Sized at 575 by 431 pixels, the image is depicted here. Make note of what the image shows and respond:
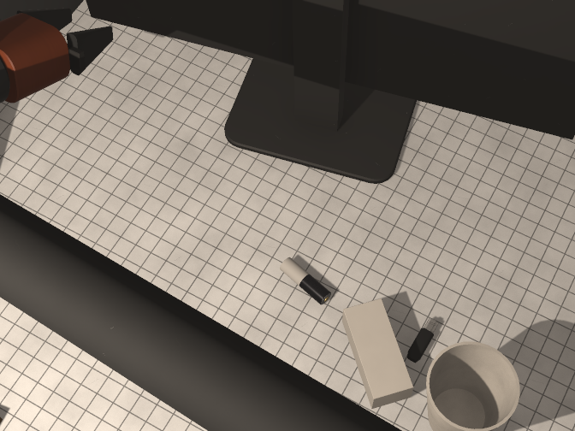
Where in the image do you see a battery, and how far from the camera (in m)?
(305,280), 1.058 m

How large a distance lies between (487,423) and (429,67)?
1.285ft

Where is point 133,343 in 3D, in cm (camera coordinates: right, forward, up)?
(-8.7, 53.2, -7.3)

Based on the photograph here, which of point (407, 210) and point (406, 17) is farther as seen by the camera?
point (407, 210)

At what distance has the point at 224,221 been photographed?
1.115 m

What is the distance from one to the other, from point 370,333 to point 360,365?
1.44 inches

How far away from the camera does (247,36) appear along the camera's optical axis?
42.97 inches

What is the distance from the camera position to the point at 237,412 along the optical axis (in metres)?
0.504

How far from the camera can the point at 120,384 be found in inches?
40.35

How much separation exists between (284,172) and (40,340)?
1.139 feet

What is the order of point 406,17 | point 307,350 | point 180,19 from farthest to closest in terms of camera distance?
point 180,19
point 307,350
point 406,17

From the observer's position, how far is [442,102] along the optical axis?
1081 millimetres

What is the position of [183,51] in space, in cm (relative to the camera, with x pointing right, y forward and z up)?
(-13.7, 123.3, 21.6)

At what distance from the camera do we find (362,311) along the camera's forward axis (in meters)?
1.017

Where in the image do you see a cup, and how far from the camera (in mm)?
[471, 388], 1000 mm

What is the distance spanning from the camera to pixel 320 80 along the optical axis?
1.076 meters

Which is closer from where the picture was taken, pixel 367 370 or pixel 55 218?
pixel 367 370

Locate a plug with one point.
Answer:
(422, 340)

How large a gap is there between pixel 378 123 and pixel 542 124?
0.206 m

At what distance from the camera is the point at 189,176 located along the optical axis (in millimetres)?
1145
